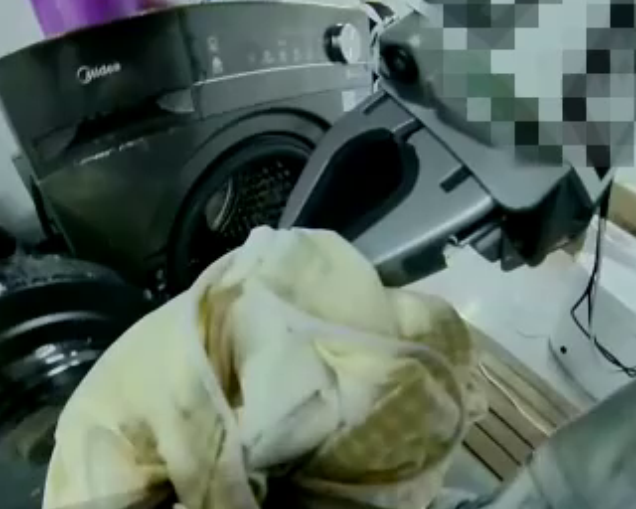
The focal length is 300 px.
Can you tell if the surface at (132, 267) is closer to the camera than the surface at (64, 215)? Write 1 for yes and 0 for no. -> 0
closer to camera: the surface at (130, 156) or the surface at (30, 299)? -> The surface at (30, 299).
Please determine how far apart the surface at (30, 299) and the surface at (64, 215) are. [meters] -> 0.133 m.
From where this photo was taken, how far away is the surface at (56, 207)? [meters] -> 0.254 m.
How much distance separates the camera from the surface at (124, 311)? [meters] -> 0.283 m.
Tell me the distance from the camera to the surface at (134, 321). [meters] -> 0.298 m.
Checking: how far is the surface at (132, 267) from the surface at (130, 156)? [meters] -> 0.153 m.
